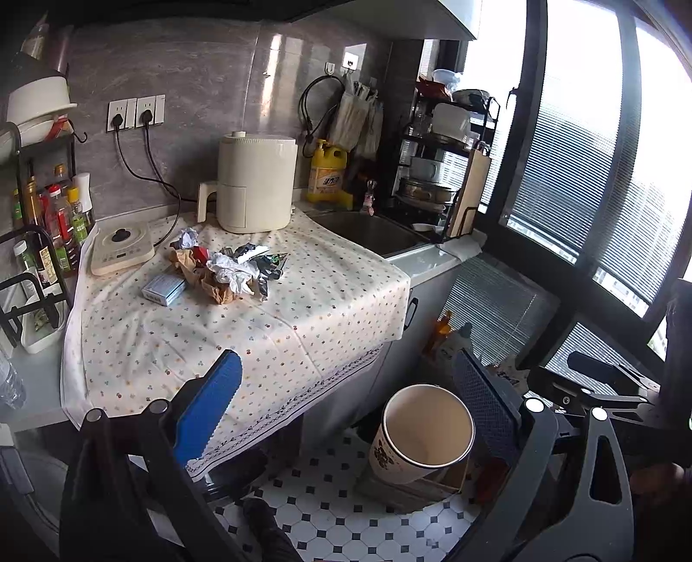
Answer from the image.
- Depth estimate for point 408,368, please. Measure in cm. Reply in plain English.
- The picture puts point 408,368 at a depth of 114 cm.
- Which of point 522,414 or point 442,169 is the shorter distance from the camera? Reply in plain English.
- For point 522,414 versus point 442,169, closer to the camera is point 522,414.
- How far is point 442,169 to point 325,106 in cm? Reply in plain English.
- The 3D distance between point 442,169 and point 325,106 comes to 50 cm.
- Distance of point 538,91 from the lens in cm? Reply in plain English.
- Point 538,91 sits 58 cm from the camera.
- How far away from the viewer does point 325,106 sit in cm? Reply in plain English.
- Seen from the camera, point 325,106 lies at a depth of 84 cm.
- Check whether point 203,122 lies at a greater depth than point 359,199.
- No.
